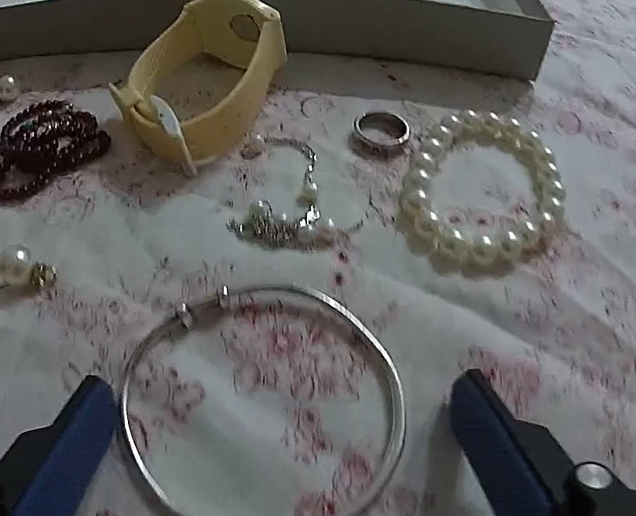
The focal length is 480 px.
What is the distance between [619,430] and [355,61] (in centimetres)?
18.4

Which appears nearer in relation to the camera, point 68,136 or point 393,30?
point 68,136

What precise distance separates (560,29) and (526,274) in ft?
0.69

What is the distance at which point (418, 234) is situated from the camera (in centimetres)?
15.2

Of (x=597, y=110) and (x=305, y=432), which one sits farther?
(x=597, y=110)

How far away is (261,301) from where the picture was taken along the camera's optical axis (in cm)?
13.5

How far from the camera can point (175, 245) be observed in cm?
14.5

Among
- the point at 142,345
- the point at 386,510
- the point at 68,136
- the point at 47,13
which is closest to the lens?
the point at 386,510

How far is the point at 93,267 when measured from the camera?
0.454ft

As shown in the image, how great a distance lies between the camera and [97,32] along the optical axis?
203 mm

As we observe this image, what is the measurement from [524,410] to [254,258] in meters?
0.09

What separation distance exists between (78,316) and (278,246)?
0.208 ft

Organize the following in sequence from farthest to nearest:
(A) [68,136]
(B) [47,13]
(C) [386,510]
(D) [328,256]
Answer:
(B) [47,13], (A) [68,136], (D) [328,256], (C) [386,510]

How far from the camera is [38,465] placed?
0.07 metres

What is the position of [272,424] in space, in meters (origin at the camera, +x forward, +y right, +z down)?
(0.114, -0.011, 0.041)

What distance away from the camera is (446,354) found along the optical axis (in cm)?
12.7

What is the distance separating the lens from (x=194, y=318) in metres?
0.13

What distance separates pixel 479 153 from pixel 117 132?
142 millimetres

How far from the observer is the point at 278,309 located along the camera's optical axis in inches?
5.27

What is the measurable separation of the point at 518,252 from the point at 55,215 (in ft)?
0.51

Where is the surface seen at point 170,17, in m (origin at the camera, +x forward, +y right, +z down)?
(0.197, -0.067, -0.111)

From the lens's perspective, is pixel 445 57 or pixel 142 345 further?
pixel 445 57

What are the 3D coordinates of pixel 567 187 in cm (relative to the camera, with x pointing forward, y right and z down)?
(16.9, 9.7, -2.7)
